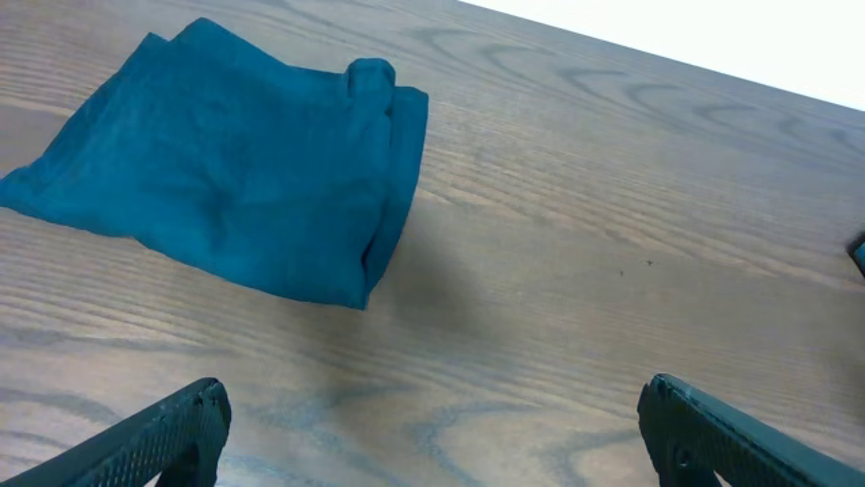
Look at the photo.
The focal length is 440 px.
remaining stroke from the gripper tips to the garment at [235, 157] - 0.31 m
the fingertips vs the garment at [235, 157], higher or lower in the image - Lower
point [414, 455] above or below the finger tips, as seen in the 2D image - Below
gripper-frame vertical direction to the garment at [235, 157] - Down
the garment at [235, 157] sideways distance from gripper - Left 0.18 m
